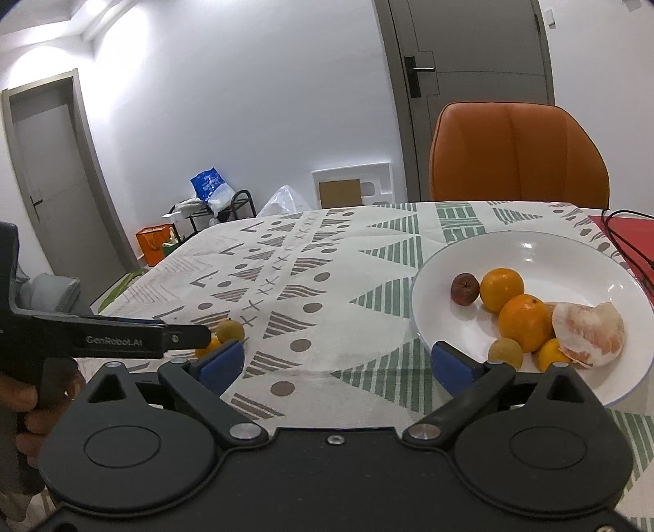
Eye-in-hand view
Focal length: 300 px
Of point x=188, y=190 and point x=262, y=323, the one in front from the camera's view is point x=262, y=323.
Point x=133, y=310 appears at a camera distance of 35 centimetres.
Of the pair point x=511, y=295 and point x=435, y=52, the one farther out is point x=435, y=52.
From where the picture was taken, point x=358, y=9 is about 115 centimetres away.
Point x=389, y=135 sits 151 centimetres from the camera.
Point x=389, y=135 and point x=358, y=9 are 75 centimetres apart.
